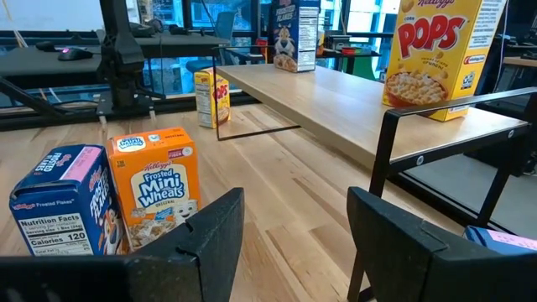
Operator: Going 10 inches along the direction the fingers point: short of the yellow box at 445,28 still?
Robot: No
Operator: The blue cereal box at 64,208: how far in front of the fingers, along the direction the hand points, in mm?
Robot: 66 millimeters
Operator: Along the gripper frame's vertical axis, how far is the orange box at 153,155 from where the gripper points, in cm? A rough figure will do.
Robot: 3 centimeters down
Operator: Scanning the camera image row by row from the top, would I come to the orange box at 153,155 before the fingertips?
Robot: Yes
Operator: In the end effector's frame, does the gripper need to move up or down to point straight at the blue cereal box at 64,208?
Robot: Down
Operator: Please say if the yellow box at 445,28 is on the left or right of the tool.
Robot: Right
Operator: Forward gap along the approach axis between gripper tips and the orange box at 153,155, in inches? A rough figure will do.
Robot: 5 inches
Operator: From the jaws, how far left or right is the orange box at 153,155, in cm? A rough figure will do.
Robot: 12 centimeters left
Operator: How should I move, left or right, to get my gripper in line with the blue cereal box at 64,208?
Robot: Left
